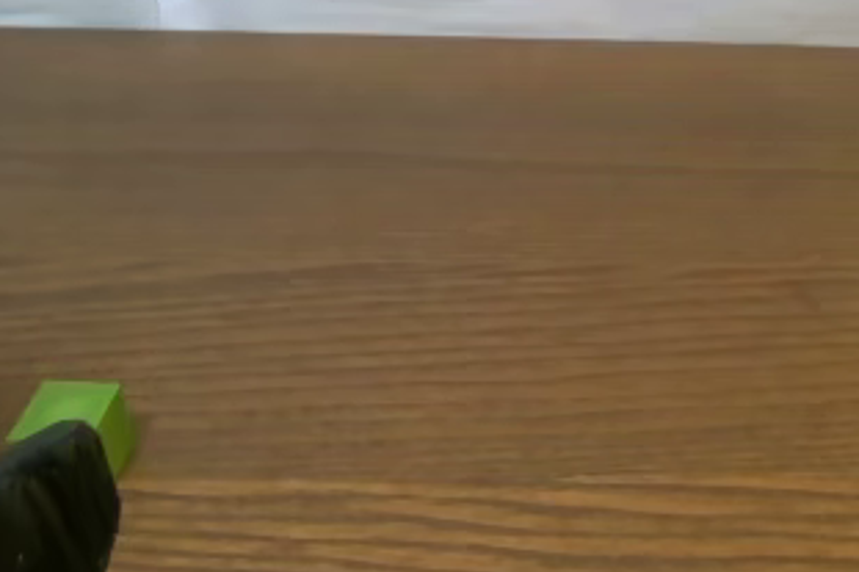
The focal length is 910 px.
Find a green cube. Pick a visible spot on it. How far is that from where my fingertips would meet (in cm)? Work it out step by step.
Where the fingertips would meet: at (553, 478), depth ≈ 9.9 cm
Green cube: at (67, 399), depth ≈ 30.4 cm
Ahead = object depth − fingertip depth = 30.4 − 9.9 = 20.5 cm
Right of the fingertips ≈ -16.4 cm
Down from the fingertips ≈ 3.7 cm
Total distance = √(ahead² + right² + down²) = √(20.5² + (-16.4)² + 3.7²) = 26.5 cm
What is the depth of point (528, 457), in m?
0.323
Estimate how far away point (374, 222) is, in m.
0.445
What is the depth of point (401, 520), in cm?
29.8
